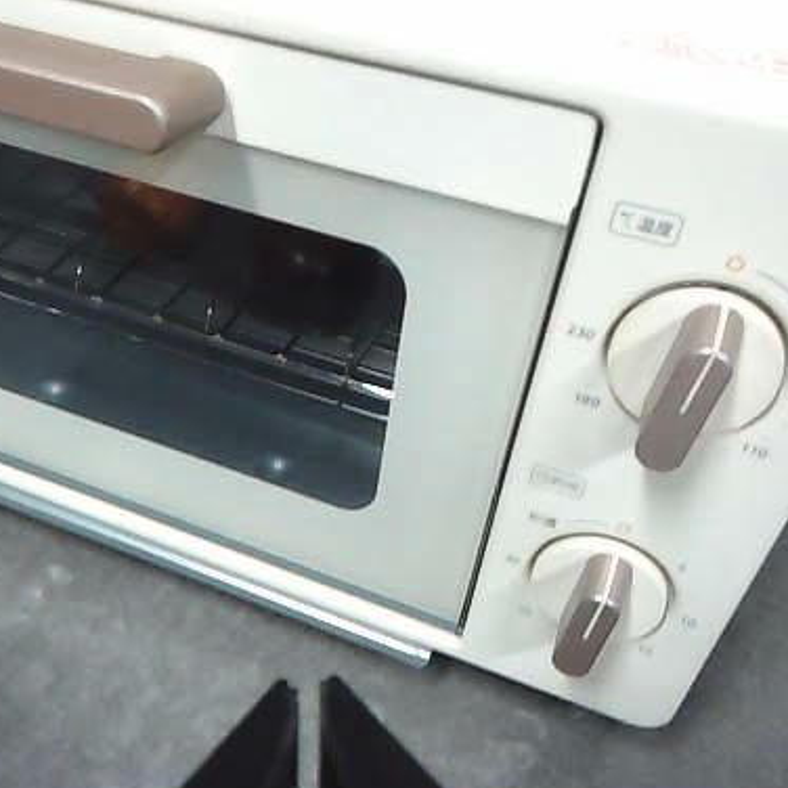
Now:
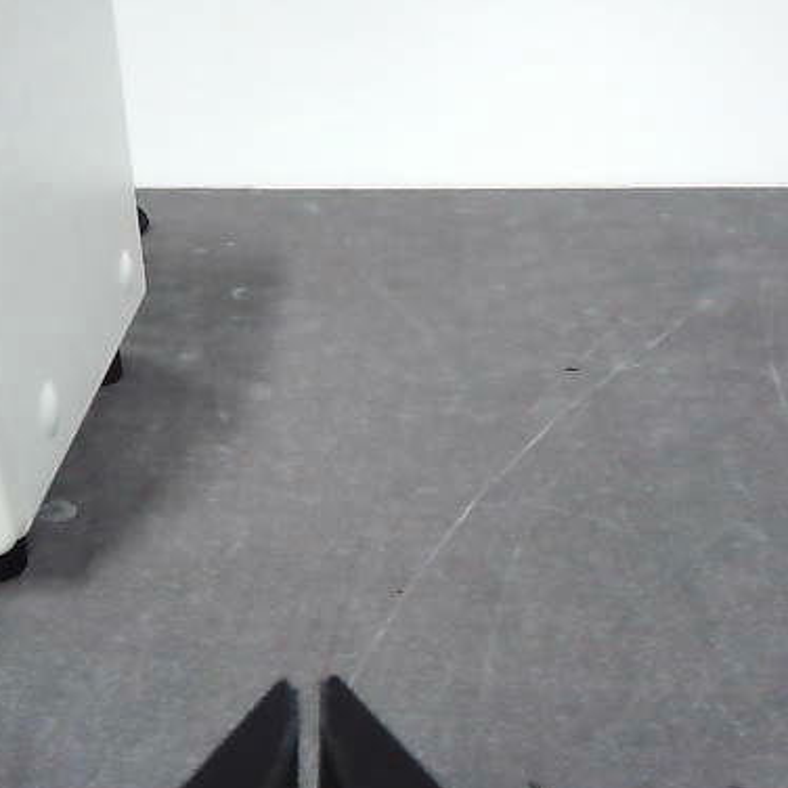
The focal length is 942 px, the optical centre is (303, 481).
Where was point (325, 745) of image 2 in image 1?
on the gripper
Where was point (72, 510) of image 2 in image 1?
hidden
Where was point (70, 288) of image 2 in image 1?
hidden
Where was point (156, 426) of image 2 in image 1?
hidden
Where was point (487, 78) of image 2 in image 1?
out of view
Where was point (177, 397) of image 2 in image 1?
hidden
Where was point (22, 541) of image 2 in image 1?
hidden
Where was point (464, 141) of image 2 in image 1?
out of view
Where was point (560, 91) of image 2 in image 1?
out of view
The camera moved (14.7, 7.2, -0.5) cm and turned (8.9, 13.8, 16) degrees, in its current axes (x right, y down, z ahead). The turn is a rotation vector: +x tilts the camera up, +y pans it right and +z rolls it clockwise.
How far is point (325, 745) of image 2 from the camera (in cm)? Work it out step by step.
In image 1: it moves with the camera, so can't triangulate
Depth ~ 9.9 cm
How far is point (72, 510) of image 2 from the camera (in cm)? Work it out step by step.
In image 1: hidden, so can't triangulate
Depth ~ 35.7 cm
